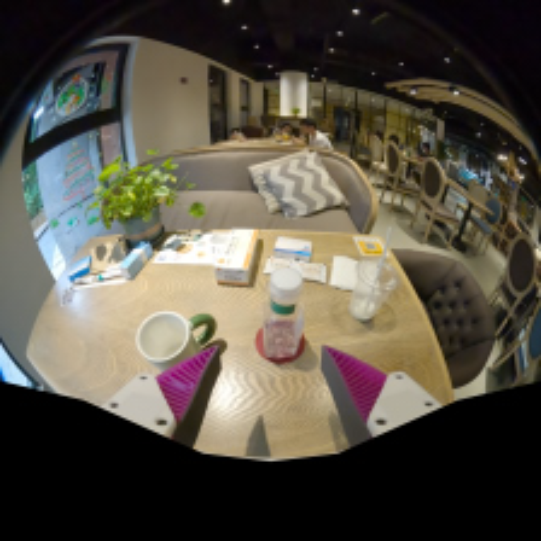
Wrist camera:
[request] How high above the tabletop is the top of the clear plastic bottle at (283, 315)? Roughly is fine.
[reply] 17 cm.
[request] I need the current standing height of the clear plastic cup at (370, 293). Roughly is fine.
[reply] 10 cm.
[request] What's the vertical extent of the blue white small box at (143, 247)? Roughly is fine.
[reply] 4 cm.
